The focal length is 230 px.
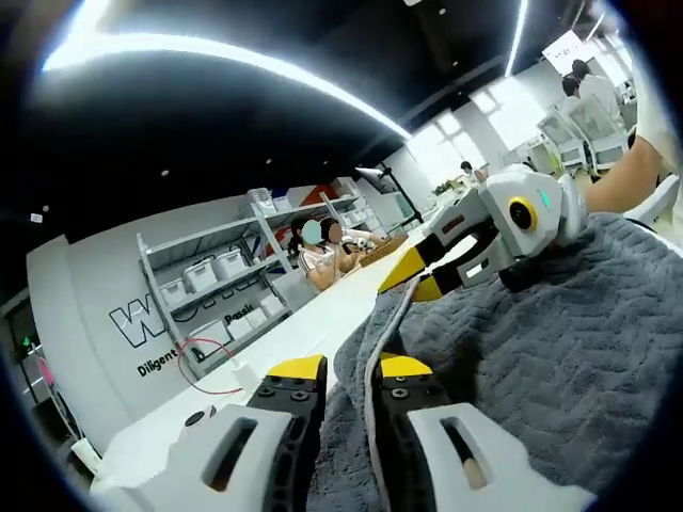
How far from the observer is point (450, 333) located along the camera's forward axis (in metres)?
0.19

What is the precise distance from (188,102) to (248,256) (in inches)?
84.75

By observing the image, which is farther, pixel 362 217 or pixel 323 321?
pixel 362 217

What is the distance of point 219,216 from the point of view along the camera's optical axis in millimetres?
2878

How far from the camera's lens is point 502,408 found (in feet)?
0.27

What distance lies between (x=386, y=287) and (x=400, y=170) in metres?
6.19

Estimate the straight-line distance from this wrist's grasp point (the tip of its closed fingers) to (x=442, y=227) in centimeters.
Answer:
12.8

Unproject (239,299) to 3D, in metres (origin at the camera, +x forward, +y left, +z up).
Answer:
(2.608, 1.348, -0.560)

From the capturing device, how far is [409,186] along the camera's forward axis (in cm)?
567.3

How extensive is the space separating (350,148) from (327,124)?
1.32 metres

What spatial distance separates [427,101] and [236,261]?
15.614ft

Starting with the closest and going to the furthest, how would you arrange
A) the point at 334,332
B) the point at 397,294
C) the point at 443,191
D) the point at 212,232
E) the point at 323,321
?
the point at 397,294 → the point at 334,332 → the point at 323,321 → the point at 212,232 → the point at 443,191

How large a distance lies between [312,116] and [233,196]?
1743 mm

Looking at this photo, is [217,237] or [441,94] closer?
[217,237]

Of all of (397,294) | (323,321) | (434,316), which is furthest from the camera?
(323,321)

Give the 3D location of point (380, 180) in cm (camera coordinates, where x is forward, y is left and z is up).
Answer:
(213.5, -34.6, 73.8)

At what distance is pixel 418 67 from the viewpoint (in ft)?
8.29

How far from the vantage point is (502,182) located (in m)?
0.14

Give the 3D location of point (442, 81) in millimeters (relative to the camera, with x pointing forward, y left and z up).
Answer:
(3149, -1912, 3429)

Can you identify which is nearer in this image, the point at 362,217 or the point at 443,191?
the point at 443,191

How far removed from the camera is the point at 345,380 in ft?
0.54

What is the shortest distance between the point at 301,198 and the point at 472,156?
4.17 m

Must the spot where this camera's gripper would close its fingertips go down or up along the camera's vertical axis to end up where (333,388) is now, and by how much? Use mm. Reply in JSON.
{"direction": "down", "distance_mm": 99}

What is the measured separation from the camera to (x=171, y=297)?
1.60 meters

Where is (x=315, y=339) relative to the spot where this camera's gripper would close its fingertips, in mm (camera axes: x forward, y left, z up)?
(352, 65, -138)

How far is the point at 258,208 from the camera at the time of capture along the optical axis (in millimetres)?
2689

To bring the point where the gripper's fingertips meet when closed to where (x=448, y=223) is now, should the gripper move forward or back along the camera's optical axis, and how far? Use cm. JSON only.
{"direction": "forward", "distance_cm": 5.7}
